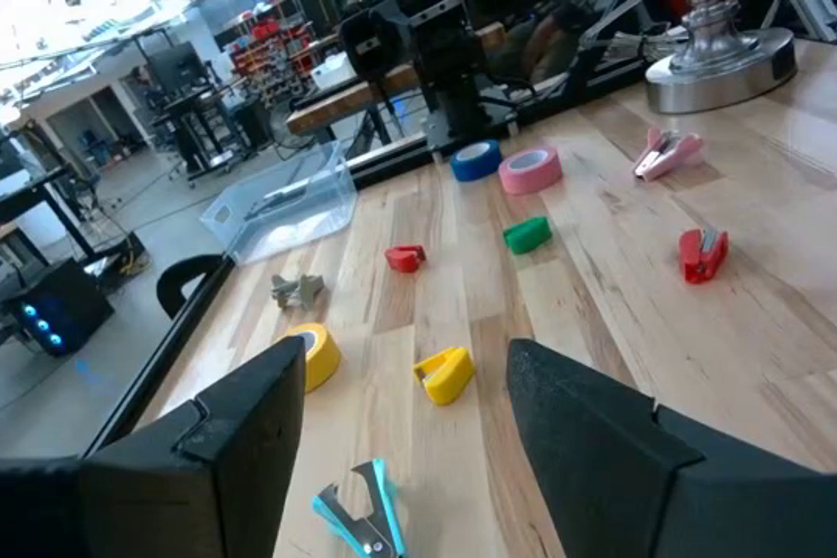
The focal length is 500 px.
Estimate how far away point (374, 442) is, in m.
0.323
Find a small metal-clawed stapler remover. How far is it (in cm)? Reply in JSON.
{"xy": [371, 533], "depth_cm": 25.3}
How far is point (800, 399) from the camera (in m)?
0.231
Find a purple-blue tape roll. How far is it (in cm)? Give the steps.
Location: (475, 161)
Edge pixels: (453, 170), (500, 151)
Size in the image = √((500 - 453)² + (170 - 151)²) = 51 px
True size ≈ 5.8 cm
Depth = focal length × true size / size in the image = 500 × 5.8 / 51 = 56.9 cm
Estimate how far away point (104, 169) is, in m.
4.982
